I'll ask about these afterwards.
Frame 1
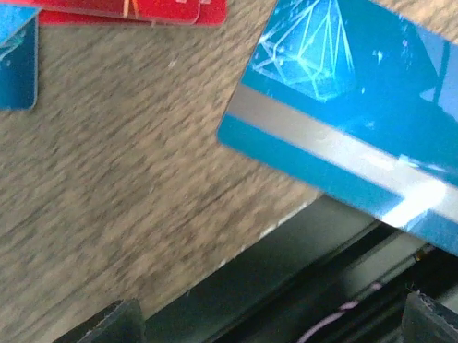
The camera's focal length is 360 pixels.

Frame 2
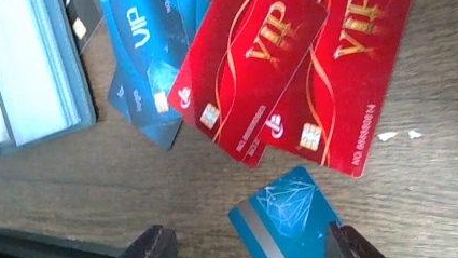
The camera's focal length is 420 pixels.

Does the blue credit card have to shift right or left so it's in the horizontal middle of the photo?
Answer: right
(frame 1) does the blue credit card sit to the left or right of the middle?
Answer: right
